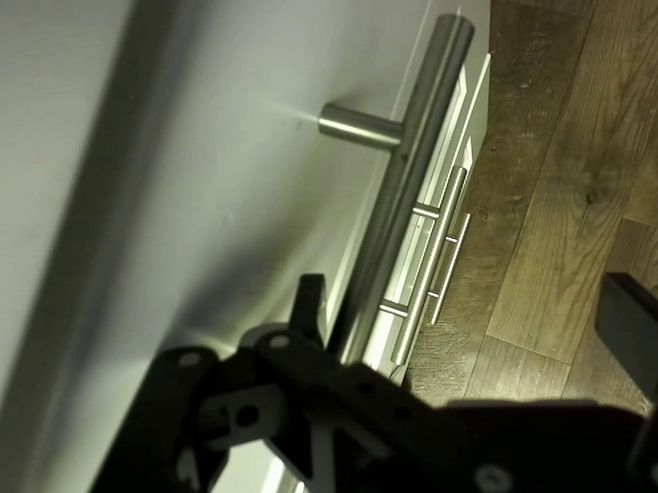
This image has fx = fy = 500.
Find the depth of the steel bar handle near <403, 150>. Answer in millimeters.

140 mm

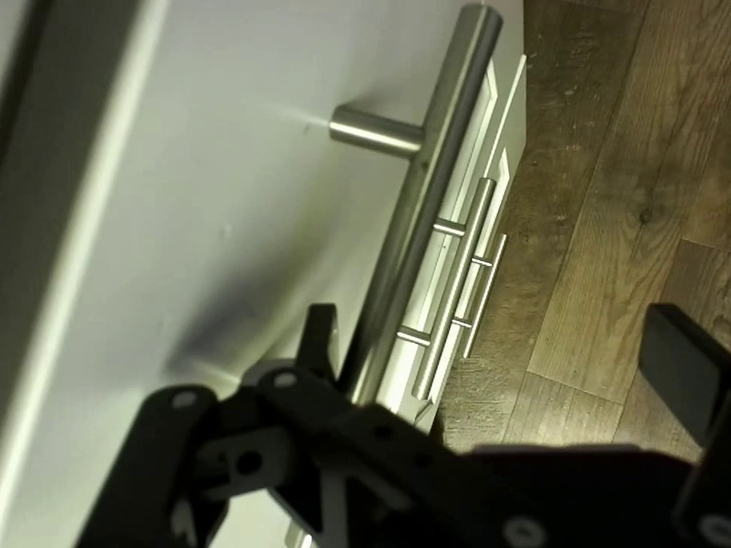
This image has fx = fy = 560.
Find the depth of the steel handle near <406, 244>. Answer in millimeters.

140 mm

